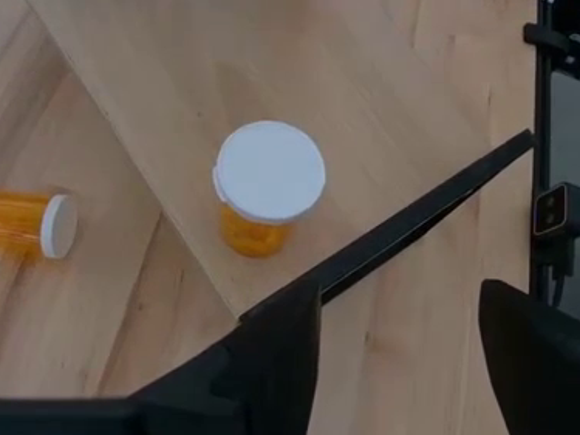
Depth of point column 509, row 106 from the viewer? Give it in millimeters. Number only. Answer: 521
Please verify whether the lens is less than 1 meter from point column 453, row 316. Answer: Yes
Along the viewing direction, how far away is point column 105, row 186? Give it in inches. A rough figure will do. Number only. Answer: 17
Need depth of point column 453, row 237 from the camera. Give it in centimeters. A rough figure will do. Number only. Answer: 45
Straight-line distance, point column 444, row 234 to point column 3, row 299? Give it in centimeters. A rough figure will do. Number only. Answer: 35
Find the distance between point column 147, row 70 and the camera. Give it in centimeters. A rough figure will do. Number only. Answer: 30
